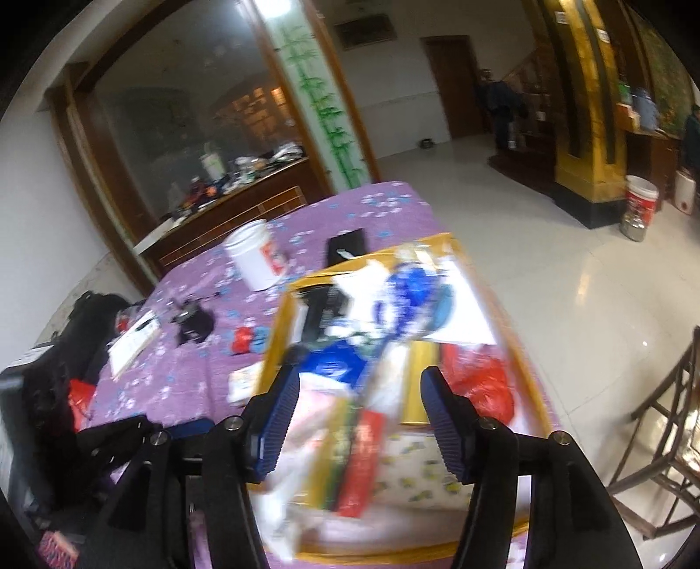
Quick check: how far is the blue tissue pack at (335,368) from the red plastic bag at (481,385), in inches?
4.4in

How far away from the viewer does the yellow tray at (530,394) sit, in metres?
0.147m

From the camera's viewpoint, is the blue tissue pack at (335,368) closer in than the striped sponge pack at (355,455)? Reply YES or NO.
NO

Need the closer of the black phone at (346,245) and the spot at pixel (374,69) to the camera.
the black phone at (346,245)

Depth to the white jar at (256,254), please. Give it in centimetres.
42.7cm

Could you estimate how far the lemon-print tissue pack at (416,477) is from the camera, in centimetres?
14.6cm

